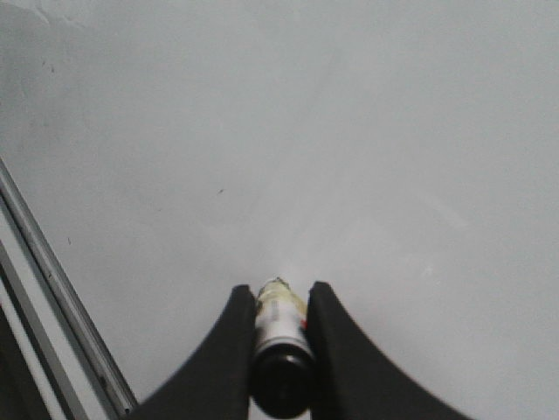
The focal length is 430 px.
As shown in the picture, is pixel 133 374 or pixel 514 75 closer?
pixel 514 75

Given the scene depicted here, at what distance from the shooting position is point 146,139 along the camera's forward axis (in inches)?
11.23

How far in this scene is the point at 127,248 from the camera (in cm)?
29.8

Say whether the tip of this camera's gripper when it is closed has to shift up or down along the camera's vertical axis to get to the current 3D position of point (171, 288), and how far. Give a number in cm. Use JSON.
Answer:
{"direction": "down", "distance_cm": 2.3}

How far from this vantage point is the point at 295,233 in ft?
0.705

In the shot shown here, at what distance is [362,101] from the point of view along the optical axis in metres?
0.194

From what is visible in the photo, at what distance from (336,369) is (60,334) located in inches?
14.11

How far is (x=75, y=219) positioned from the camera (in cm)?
33.8

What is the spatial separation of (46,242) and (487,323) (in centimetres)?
34.4

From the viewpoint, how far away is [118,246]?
304 mm

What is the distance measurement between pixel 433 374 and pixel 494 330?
0.103 ft

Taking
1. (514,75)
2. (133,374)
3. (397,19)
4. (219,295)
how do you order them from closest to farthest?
(514,75) → (397,19) → (219,295) → (133,374)

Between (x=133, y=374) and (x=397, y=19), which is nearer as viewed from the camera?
(x=397, y=19)

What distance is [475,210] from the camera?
16.6cm

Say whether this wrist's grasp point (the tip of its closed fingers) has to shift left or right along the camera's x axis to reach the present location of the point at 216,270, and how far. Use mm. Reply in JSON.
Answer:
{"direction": "left", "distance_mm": 39}

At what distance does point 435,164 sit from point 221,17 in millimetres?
150

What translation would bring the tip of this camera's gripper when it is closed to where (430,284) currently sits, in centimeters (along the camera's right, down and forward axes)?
(6.0, 0.2, 5.9)

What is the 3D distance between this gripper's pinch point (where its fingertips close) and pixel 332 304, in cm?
2.4

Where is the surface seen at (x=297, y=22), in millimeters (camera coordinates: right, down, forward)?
(7, -89, 215)

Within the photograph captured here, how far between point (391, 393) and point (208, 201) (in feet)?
0.645

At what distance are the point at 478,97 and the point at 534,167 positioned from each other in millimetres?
34

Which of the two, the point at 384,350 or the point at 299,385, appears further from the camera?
the point at 384,350

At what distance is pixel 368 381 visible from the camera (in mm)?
70

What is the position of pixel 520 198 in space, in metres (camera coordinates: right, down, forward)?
(0.087, -0.001, 0.158)

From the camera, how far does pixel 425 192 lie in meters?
0.177

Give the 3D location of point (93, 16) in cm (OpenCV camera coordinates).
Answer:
(-14.2, -13.8, 32.3)

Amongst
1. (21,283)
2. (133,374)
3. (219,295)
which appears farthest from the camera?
(21,283)
